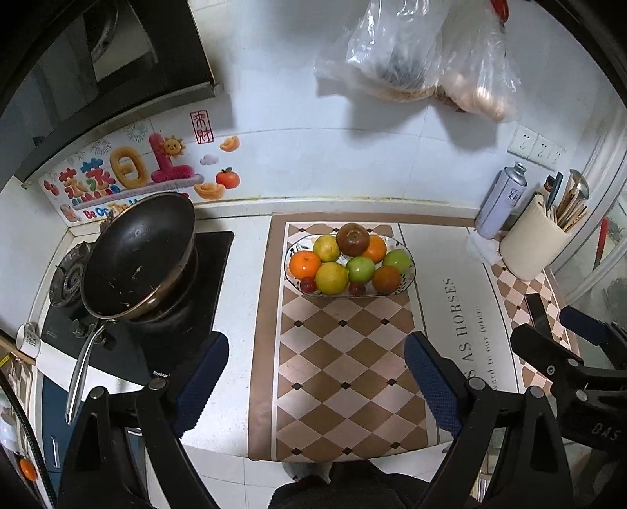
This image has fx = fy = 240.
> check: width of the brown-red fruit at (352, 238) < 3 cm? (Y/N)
N
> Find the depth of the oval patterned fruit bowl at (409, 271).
About 48.9 cm.
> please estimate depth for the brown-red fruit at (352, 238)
It's roughly 44.1 cm from the lens.
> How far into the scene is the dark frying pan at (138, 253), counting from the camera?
Around 46.5 cm.
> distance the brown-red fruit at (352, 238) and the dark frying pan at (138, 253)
~49.8 cm
